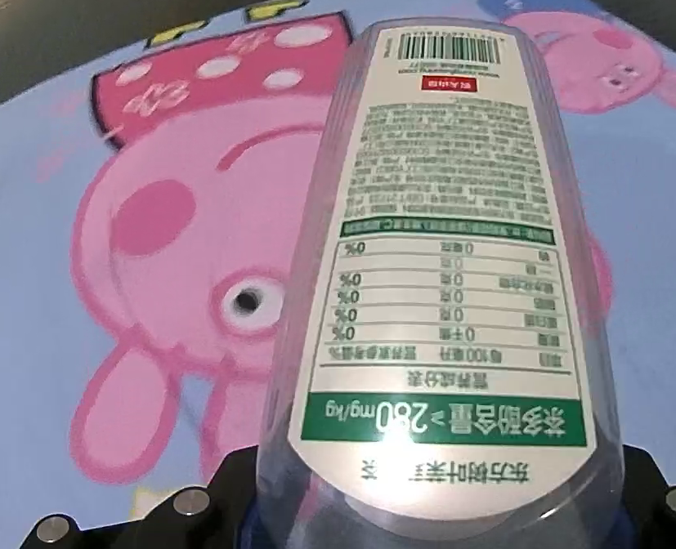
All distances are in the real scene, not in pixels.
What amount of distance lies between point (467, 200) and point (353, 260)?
2.5 centimetres

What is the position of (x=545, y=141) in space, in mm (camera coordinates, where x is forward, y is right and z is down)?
(102, 46, -30)

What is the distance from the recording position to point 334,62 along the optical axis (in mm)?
307

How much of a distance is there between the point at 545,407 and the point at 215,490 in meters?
0.064

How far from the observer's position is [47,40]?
0.555m

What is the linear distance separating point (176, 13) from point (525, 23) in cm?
57.3

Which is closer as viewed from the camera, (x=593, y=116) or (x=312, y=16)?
(x=593, y=116)

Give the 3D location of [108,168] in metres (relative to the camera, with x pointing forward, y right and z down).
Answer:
(0.253, -0.129, -0.057)

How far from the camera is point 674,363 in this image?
15.8 centimetres

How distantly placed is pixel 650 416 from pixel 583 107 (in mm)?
198

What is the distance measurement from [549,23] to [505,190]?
34.7cm

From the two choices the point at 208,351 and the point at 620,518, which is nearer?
the point at 620,518

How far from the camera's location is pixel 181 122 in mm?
274

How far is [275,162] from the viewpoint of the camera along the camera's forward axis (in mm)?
242

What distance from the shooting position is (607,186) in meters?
0.220

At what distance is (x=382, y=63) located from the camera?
12.2cm

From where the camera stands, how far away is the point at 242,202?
225 mm

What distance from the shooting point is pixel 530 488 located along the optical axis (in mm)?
63

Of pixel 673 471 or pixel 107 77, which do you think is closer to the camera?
pixel 673 471

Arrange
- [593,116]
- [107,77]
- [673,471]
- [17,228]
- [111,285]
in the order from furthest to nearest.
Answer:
[107,77]
[593,116]
[17,228]
[111,285]
[673,471]

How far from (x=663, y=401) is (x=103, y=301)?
22.4cm

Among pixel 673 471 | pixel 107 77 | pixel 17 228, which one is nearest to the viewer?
pixel 673 471

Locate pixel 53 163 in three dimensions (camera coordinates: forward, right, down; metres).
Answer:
(0.267, -0.178, -0.065)
